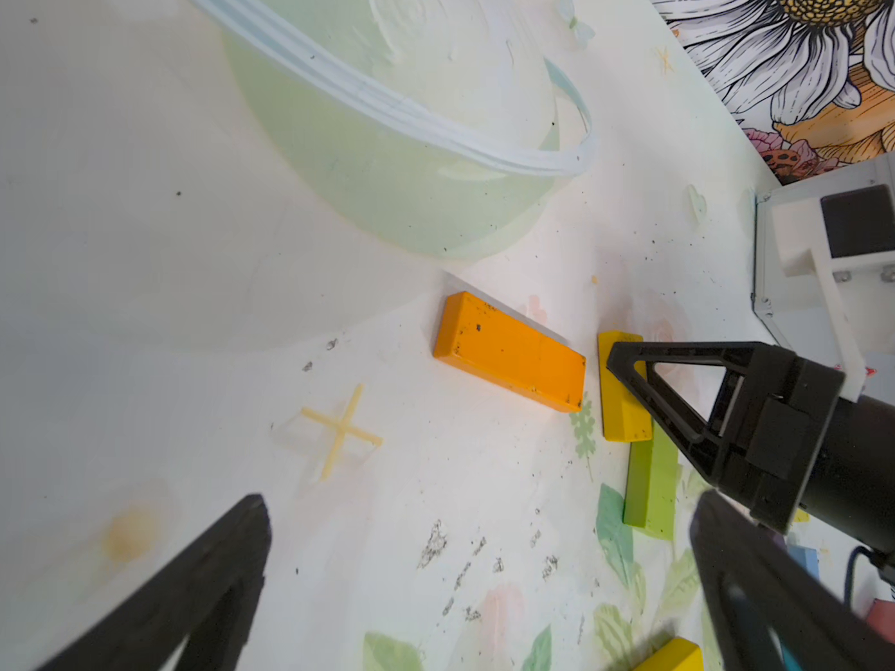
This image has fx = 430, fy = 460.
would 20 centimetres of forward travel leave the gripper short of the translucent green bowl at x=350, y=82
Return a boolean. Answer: false
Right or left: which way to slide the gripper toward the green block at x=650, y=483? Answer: right
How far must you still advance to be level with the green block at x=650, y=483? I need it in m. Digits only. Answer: 0.11
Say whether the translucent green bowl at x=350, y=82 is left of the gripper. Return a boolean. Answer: true
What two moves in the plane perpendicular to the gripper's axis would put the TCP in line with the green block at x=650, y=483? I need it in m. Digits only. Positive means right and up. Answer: 0.09, -0.12
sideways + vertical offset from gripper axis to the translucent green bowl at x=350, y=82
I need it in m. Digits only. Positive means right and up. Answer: -0.06, 0.07
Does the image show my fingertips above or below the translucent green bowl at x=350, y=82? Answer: below
